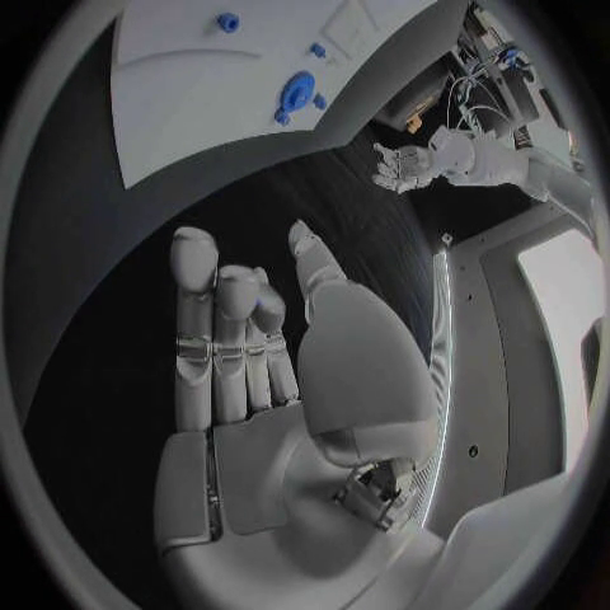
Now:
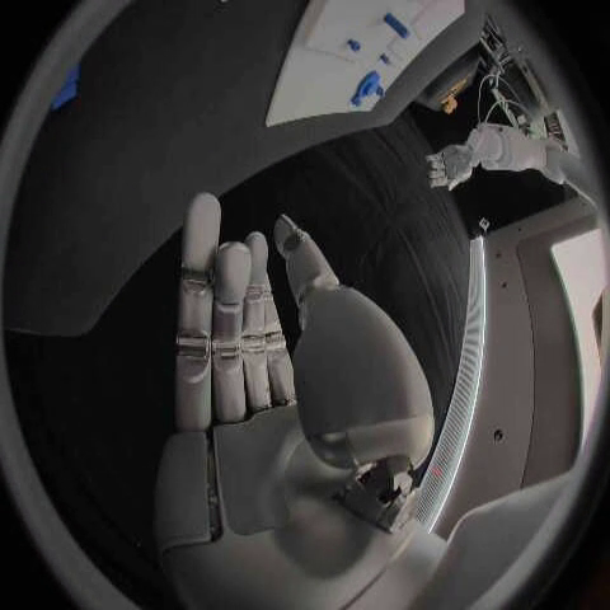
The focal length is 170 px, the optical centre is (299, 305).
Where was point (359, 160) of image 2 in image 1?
[312, 184]
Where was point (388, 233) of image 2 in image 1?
[344, 262]
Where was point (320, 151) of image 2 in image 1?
[267, 177]
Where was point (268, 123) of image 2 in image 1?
[127, 183]
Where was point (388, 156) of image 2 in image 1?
[346, 178]
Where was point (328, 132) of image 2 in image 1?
[252, 160]
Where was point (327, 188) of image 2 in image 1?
[272, 220]
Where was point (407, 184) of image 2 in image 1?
[366, 206]
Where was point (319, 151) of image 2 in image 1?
[266, 177]
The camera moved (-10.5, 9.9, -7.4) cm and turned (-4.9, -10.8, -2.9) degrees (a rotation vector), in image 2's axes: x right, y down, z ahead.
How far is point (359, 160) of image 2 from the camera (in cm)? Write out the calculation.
Same point in image 1: (312, 184)
Lens distortion: too large to triangulate
Depth by eye ≈ 87.9 cm
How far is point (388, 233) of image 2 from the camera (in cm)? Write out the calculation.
Same point in image 1: (344, 262)
Lens distortion: too large to triangulate
Depth by eye ≈ 89.8 cm
